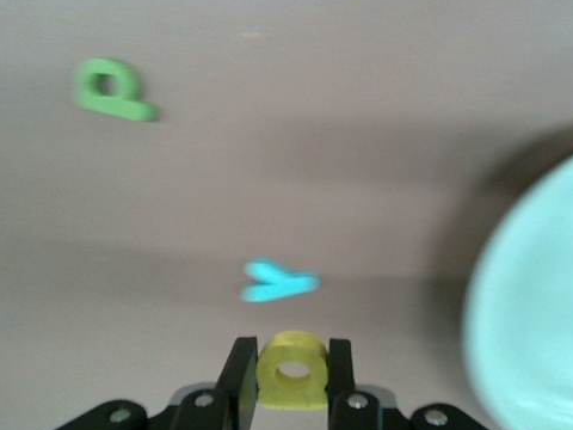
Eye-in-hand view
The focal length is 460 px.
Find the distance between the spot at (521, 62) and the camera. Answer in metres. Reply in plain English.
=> From the lens, the spot at (521, 62) is about 0.204 metres away.
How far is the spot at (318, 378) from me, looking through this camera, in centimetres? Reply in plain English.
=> Along the camera's viewing axis, the spot at (318, 378) is 15.2 centimetres out.
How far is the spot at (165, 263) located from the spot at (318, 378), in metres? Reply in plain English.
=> As the crow flies, the spot at (165, 263) to the spot at (318, 378) is 0.126 metres.
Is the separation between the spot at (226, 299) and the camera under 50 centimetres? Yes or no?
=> Yes
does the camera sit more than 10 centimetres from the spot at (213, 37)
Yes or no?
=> Yes
